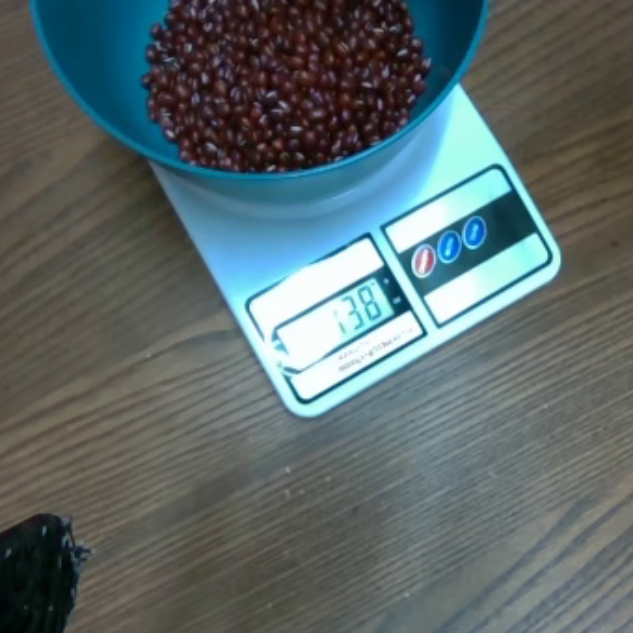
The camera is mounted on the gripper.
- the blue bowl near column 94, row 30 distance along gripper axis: 20 cm.
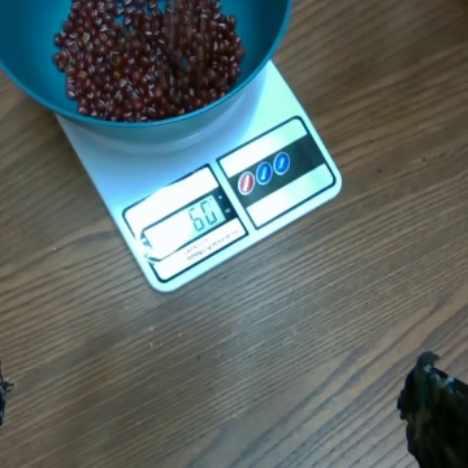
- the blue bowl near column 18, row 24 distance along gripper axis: 21 cm.
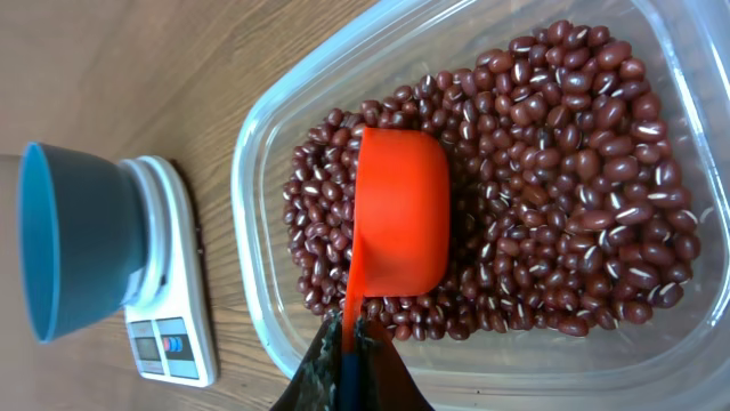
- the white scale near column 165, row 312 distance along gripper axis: 19 cm.
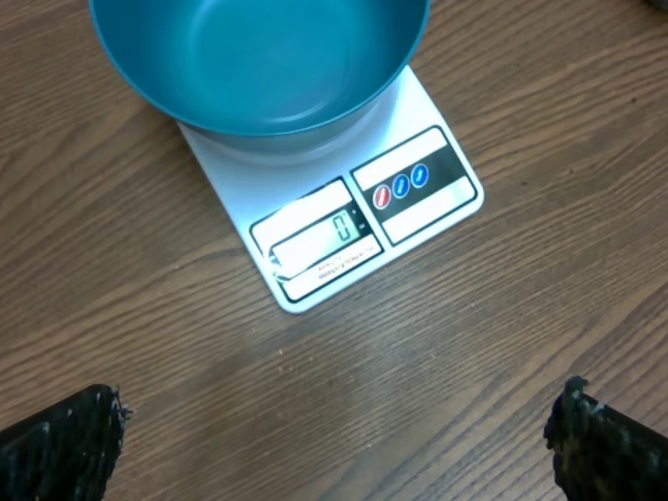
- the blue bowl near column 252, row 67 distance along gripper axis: 23 cm.
